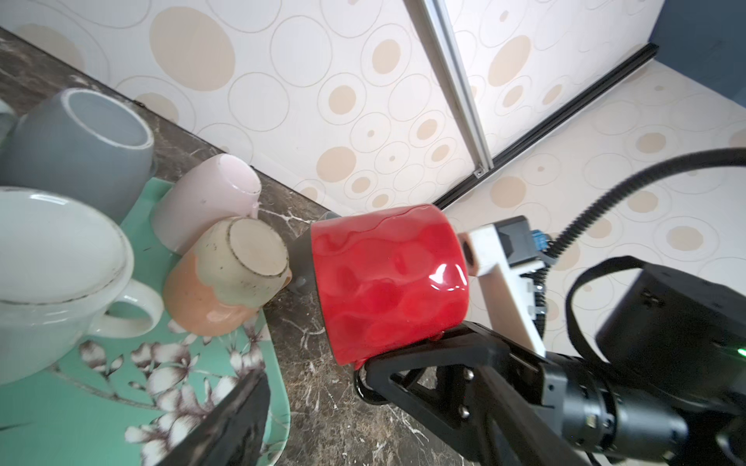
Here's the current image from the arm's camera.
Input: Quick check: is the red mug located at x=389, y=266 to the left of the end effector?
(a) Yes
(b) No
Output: b
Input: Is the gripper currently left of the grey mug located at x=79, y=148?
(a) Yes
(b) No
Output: b
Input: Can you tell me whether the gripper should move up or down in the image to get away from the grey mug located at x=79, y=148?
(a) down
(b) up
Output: a
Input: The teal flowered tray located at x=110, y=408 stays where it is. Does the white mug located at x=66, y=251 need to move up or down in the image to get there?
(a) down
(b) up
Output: a
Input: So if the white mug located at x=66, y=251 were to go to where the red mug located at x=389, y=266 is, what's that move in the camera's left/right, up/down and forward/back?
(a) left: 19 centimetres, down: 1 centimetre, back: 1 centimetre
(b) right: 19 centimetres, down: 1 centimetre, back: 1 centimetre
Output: b
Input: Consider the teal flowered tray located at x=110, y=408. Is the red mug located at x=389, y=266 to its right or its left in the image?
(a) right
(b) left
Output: a
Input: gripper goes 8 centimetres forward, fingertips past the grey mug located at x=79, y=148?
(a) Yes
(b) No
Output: b
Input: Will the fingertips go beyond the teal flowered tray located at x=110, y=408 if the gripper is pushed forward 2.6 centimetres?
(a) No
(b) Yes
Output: a
